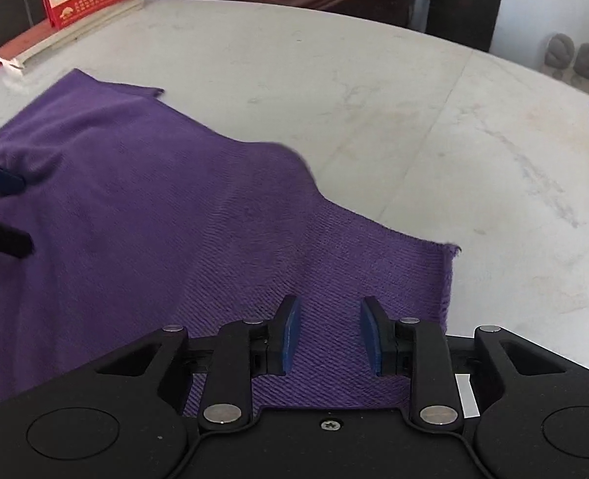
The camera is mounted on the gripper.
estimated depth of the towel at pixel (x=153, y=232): 20 cm
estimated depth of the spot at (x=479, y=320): 16 cm
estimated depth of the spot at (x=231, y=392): 6 cm
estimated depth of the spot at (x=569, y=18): 111 cm
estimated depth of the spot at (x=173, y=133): 26 cm
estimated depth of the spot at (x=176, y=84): 33 cm
